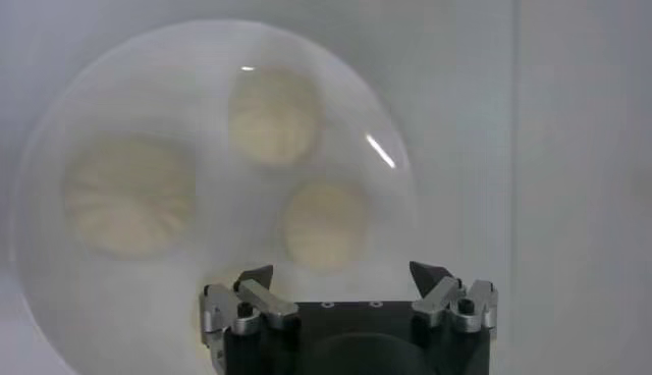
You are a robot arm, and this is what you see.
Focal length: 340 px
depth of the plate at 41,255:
223 mm
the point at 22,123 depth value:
230 mm
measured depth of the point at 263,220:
291 mm
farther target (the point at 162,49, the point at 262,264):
the point at 262,264
